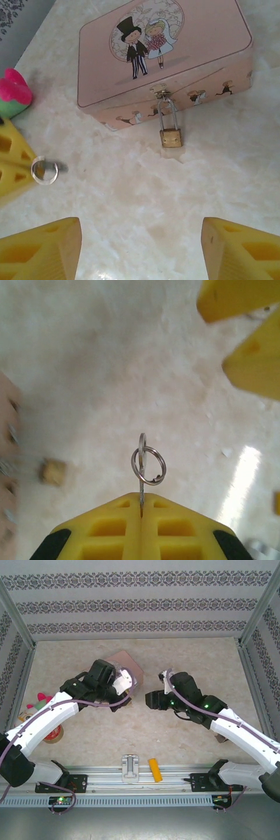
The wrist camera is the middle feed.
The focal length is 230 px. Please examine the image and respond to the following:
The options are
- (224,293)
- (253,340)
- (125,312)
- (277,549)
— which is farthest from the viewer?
(125,312)

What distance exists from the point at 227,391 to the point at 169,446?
0.402 ft

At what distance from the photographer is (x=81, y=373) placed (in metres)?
0.34

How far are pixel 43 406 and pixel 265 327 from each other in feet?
1.01

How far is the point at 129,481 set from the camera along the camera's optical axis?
0.975 ft

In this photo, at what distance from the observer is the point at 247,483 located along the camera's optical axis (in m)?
0.30

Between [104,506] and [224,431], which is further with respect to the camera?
[224,431]

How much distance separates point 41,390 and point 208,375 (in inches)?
9.77

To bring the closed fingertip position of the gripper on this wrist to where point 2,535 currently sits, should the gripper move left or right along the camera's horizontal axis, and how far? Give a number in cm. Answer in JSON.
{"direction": "left", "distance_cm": 14.7}

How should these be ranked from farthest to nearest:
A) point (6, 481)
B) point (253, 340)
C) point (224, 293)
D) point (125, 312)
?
point (125, 312)
point (6, 481)
point (224, 293)
point (253, 340)

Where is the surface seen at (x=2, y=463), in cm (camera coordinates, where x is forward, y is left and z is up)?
(25.0, 15.2, -4.7)

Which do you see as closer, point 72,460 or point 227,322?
point 72,460

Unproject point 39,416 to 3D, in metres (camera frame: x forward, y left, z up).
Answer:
(0.318, 0.139, 0.004)

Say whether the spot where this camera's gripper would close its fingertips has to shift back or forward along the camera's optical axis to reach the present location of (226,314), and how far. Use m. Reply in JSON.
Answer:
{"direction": "forward", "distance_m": 0.029}

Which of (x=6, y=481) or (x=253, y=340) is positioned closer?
(x=253, y=340)

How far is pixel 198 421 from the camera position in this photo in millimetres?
327

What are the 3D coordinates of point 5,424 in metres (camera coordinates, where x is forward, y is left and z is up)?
(0.268, 0.159, -0.005)

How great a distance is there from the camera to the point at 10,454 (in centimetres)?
27.7

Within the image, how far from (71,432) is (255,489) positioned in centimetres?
25.8

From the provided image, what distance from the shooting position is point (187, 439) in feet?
1.04

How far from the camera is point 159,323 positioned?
37.6cm

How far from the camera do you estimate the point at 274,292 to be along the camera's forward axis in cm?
11.5

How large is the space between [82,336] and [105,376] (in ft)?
0.26

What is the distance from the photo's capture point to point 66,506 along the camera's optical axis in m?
0.28

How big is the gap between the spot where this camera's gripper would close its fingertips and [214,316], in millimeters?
103

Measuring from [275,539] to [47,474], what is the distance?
294 mm

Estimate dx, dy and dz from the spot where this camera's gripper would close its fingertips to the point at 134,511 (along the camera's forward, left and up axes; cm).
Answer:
(-1.9, 0.2, 0.5)
